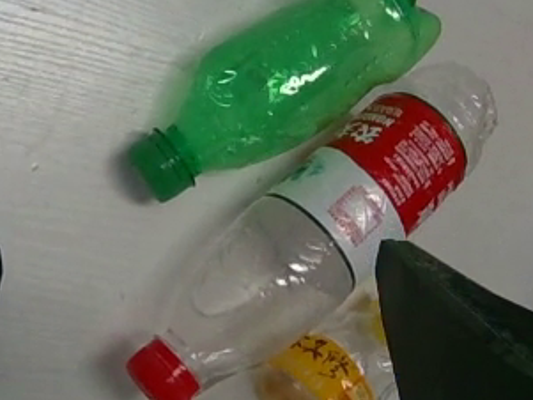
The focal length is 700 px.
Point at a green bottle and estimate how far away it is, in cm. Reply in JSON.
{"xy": [277, 82], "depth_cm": 31.0}
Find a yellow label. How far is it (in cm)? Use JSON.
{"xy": [312, 372], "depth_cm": 32.9}
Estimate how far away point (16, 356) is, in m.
0.308
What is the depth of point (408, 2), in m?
0.322
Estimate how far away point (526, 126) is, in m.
0.451
